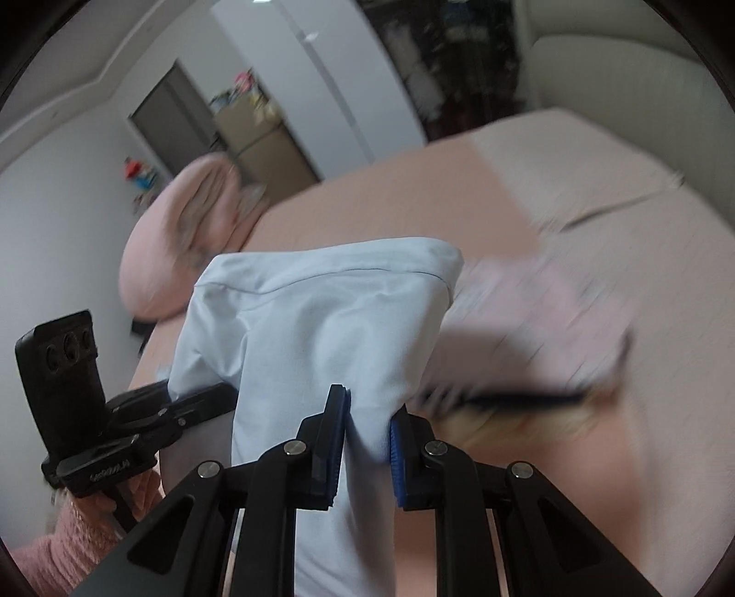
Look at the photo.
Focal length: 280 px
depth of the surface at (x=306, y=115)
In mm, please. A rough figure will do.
1405 mm
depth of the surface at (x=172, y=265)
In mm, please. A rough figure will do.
767 mm
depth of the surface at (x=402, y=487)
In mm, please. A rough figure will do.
65 mm
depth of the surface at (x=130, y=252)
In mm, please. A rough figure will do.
799 mm
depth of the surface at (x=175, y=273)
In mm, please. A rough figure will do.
788 mm
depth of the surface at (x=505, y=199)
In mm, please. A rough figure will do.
525 mm
